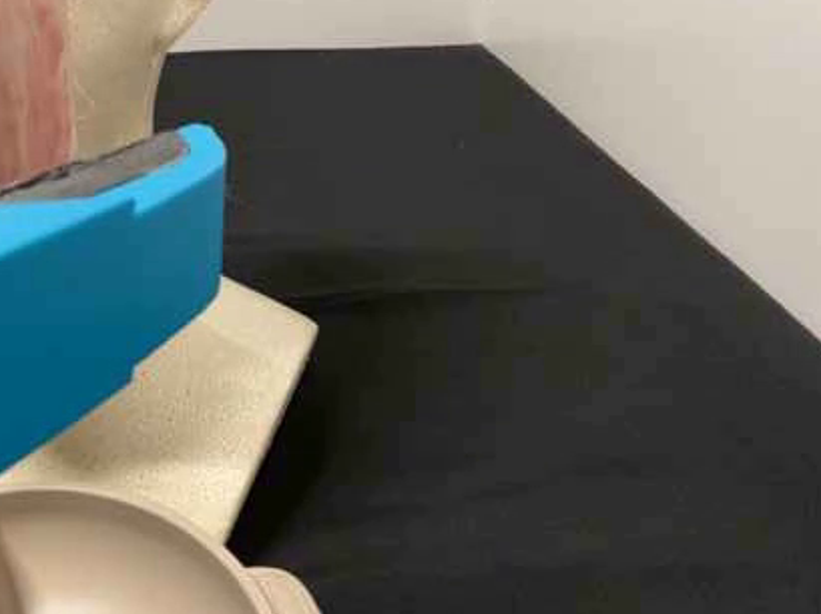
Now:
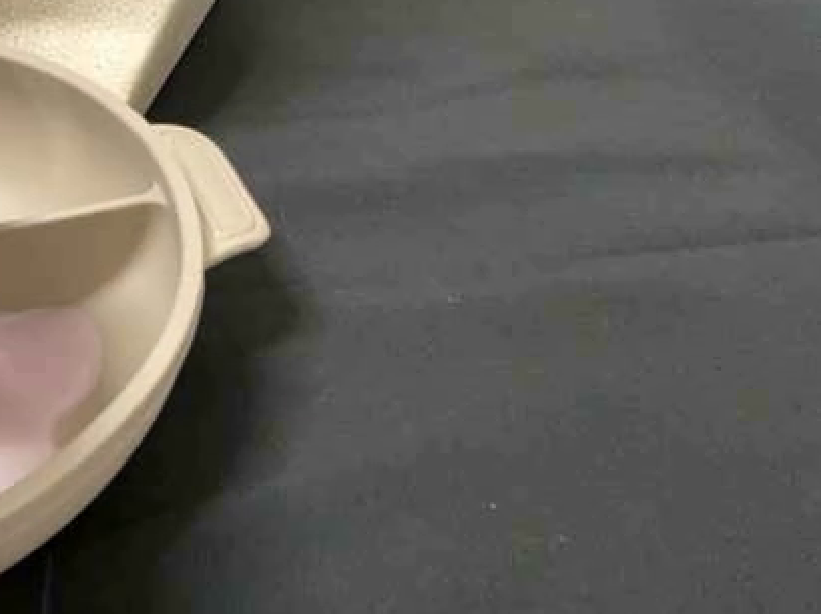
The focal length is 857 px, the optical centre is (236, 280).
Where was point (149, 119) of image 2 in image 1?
[243, 516]
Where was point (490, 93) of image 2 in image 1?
[543, 487]
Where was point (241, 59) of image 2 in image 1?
[320, 447]
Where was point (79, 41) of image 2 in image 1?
[190, 478]
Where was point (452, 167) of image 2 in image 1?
[514, 573]
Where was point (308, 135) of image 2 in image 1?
[382, 534]
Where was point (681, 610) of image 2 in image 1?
out of view
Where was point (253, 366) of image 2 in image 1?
out of view
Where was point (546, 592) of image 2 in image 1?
out of view
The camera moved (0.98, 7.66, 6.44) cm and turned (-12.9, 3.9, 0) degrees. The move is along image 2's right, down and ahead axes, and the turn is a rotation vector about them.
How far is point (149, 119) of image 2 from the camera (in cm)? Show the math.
Match in image 1: (243, 516)
Lens distortion: small
Corrected for the turn = (243, 516) rotated by (12.9, -3.9, 0) degrees = (185, 318)
Parallax in y = 318 - 119 = 199 px
Pixels from centre = 318 - 280 = 38 px
Depth = (focal length * move down - pixels from centre * move ahead) / parallax = (857 * 7.66 - 38 * 6.44) / 199 = (6564.62 - 244.72) / 199 = 6319.9 / 199 = 31.8 cm
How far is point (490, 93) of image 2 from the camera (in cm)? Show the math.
Match in image 1: (543, 487)
Lens distortion: small
Corrected for the turn = (543, 487) rotated by (12.9, -3.9, 0) degrees = (471, 288)
Parallax in y = 288 - 93 = 195 px
Pixels from centre = 288 - 280 = 8 px
Depth = (focal length * move down - pixels from centre * move ahead) / parallax = (857 * 7.66 - 8 * 6.44) / 195 = (6564.62 - 51.52) / 195 = 6513.1 / 195 = 33.4 cm
